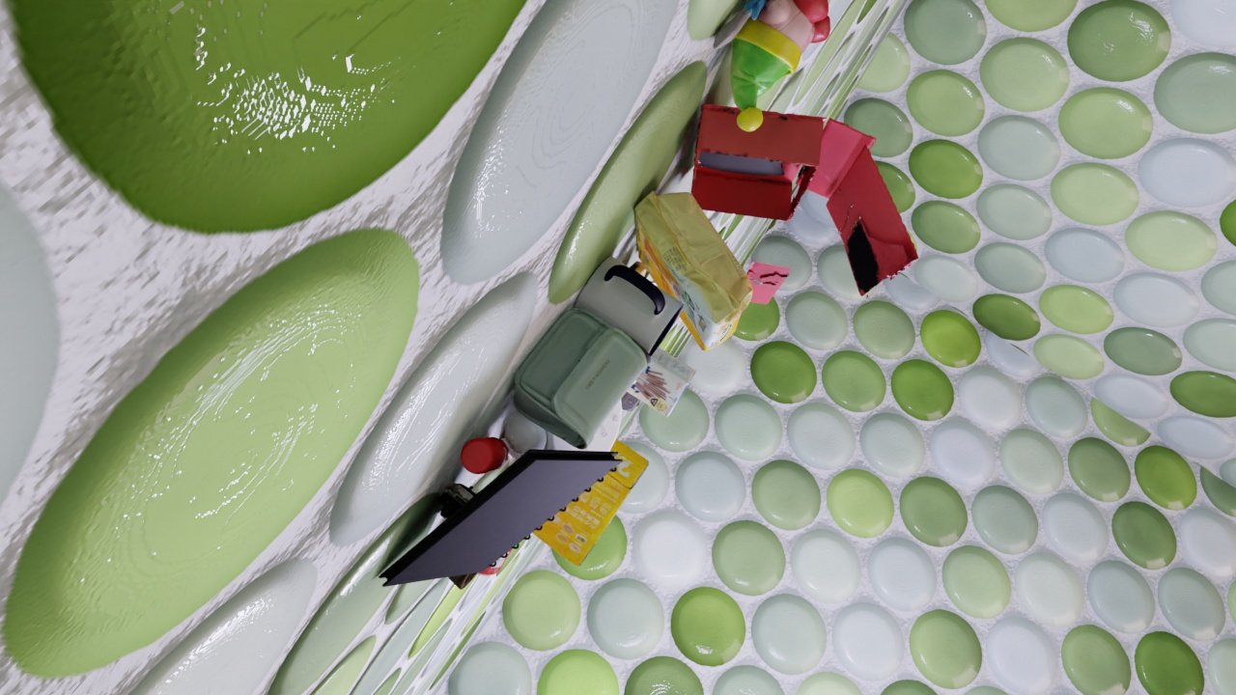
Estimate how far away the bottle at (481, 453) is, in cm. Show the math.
Opposite edges: (459, 455), (508, 455)
Real span ≈ 5.2 cm
Span in pixels = 508 - 459 = 49 px
Focal length ≈ 890 px
Depth = focal length * real span / span in pixels = 890 * 5.2 / 49 = 94.4 cm
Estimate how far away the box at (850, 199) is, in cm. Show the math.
Opposite edges: (696, 133), (918, 253)
Real span ≈ 28.2 cm
Span in pixels = sqrt((918 - 696)^2 + (253 - 133)^2) = 252 px
Depth = focal length * real span / span in pixels = 890 * 28.2 / 252 = 99.6 cm
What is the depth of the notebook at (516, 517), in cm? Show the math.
Opposite edges: (383, 585), (621, 459)
Real span ≈ 28.5 cm
Span in pixels = sqrt((621 - 383)^2 + (585 - 459)^2) = 269 px
Depth = focal length * real span / span in pixels = 890 * 28.5 / 269 = 94.3 cm
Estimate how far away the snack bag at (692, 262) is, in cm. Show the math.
Opposite edges: (644, 198), (735, 330)
Real span ≈ 18.4 cm
Span in pixels = sqrt((735 - 644)^2 + (330 - 198)^2) = 160 px
Depth = focal length * real span / span in pixels = 890 * 18.4 / 160 = 102.3 cm
